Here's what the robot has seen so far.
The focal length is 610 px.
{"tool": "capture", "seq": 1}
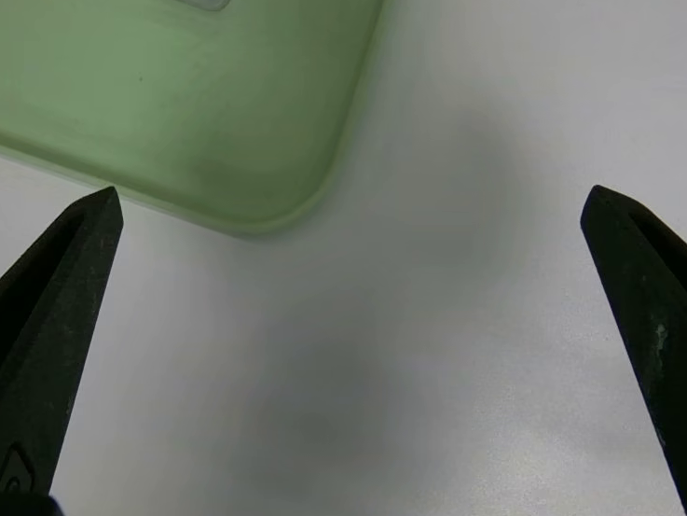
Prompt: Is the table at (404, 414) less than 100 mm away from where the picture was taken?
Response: no

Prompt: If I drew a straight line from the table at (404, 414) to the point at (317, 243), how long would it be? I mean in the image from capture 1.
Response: 68 mm

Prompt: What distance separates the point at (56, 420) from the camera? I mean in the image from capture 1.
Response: 86 mm

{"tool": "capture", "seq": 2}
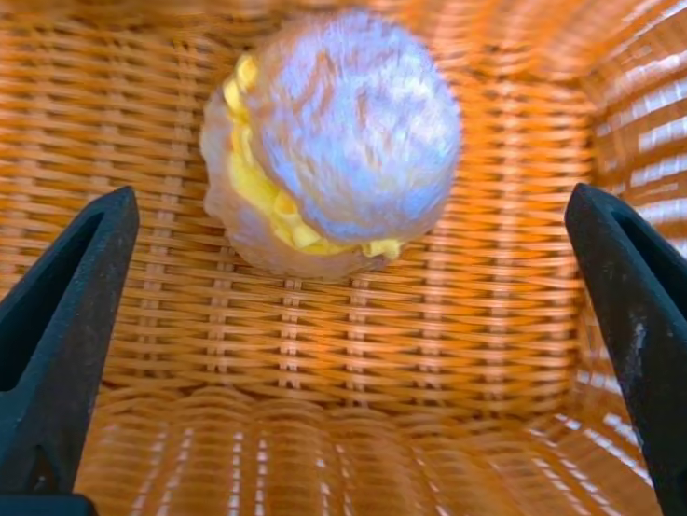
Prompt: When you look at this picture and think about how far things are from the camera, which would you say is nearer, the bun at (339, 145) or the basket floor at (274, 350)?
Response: the bun

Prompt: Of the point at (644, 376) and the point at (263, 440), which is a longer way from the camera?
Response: the point at (263, 440)

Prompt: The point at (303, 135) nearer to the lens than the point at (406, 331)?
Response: yes

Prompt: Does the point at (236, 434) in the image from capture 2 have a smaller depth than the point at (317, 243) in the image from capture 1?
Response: yes

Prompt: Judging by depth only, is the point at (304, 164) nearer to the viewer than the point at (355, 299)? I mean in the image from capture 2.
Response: yes

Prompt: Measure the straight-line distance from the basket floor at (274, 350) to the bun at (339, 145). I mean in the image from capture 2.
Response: 83 mm

